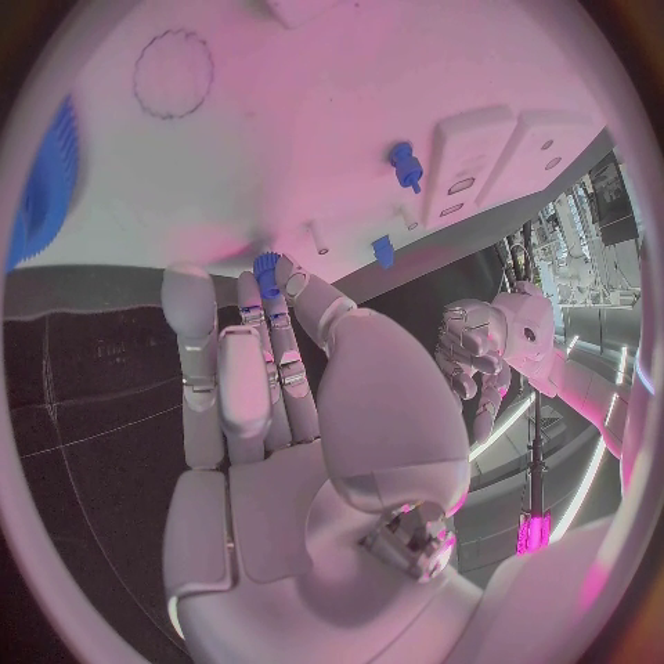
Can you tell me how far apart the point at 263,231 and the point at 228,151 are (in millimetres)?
56

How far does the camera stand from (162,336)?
448 mm

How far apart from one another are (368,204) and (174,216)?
0.12 metres

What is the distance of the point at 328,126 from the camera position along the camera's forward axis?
57 mm

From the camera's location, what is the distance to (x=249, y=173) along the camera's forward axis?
0.07 m

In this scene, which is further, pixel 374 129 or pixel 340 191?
pixel 340 191

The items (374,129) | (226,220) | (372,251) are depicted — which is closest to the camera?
(374,129)

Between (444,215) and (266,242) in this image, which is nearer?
(266,242)

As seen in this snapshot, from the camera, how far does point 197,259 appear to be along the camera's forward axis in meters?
0.10

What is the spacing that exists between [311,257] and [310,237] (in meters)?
0.04

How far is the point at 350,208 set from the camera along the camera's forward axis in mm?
118

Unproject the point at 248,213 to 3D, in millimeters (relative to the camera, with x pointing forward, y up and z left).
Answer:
(87, 50, 41)

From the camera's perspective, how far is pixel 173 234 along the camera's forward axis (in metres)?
0.07

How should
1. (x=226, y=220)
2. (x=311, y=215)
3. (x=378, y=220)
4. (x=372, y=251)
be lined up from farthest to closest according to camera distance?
(x=372, y=251) > (x=378, y=220) > (x=311, y=215) > (x=226, y=220)

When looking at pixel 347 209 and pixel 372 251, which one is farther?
pixel 372 251

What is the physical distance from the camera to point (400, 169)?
0.255ft

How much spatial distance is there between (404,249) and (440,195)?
0.433ft

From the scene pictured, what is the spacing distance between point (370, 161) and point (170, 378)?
0.66 metres

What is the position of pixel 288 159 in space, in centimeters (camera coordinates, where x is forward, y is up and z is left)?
(6.7, 5.9, 1.6)

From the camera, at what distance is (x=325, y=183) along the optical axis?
8.8cm

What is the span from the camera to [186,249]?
8.6cm

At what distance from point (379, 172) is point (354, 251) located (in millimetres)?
105

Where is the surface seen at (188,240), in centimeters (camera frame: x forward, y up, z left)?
(8.1, 4.0, 7.5)
